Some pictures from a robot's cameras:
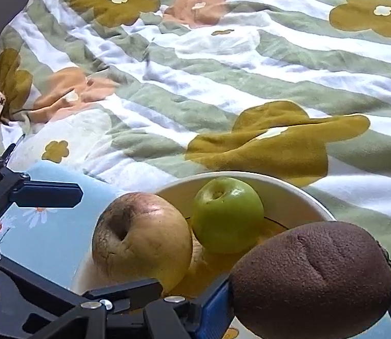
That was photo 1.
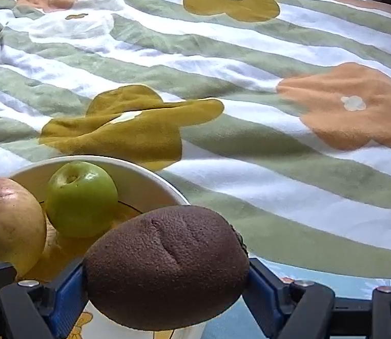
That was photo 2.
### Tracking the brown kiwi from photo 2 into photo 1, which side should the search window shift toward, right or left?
right

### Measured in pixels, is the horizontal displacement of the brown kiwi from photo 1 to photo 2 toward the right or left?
left

